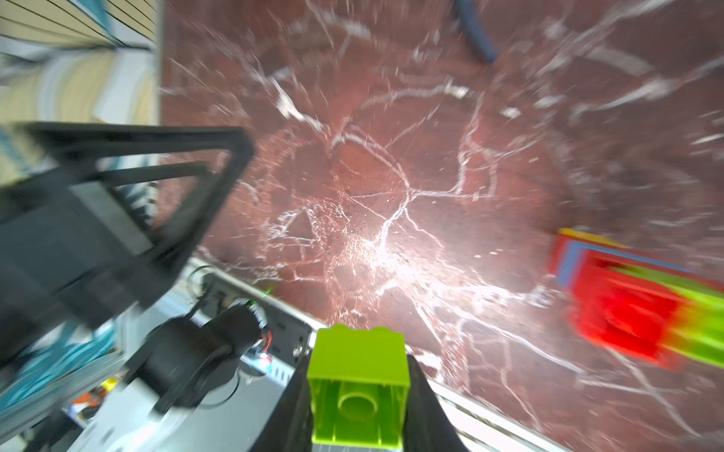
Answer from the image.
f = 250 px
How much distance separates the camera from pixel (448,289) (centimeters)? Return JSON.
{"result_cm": 29.3}
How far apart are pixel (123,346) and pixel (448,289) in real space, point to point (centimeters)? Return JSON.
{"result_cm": 65.5}
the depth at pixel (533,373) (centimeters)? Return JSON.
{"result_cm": 27.9}
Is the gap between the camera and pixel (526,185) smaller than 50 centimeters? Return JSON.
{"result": true}
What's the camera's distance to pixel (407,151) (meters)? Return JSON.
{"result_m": 0.282}
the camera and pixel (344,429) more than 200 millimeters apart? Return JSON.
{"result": false}
